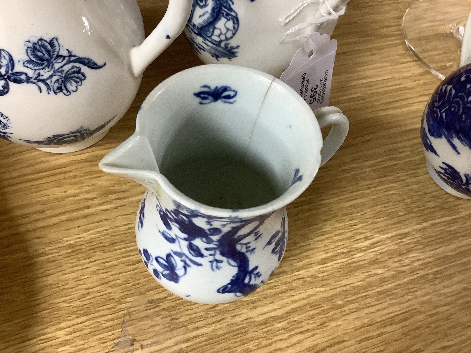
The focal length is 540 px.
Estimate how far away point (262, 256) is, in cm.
24.3
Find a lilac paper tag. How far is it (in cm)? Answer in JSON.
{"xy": [312, 70], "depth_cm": 26.4}
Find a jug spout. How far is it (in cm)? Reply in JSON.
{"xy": [132, 161], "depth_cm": 20.9}
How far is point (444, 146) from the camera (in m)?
0.27
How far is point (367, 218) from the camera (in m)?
0.30
